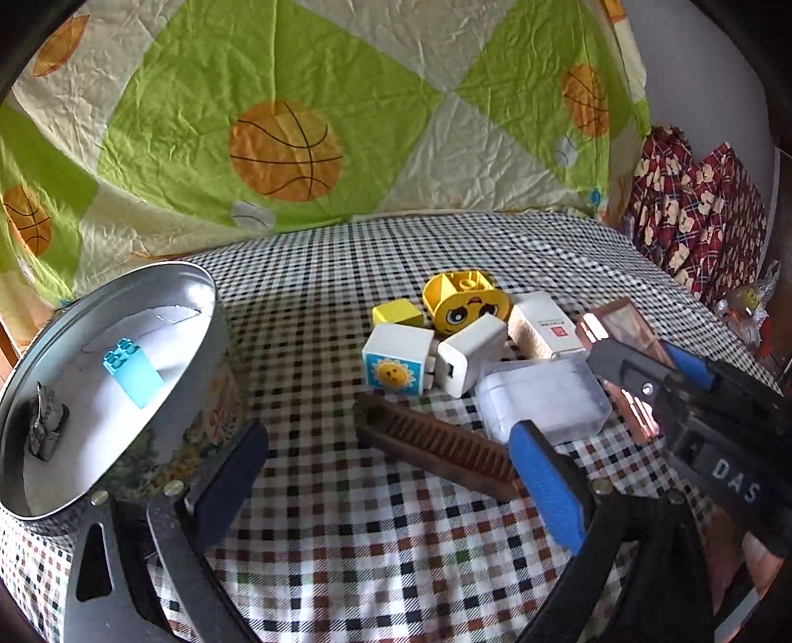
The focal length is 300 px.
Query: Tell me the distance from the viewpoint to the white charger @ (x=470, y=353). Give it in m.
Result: The depth is 0.17 m.
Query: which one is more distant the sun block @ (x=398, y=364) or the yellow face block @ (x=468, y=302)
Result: The yellow face block.
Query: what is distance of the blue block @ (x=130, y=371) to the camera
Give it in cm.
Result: Maybe 16 cm.
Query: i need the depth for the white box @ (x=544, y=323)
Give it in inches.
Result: The white box @ (x=544, y=323) sits about 8 in away.
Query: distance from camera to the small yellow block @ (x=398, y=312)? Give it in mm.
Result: Roughly 212 mm.
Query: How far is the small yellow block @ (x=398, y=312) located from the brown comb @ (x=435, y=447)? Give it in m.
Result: About 0.10 m, straight-line.
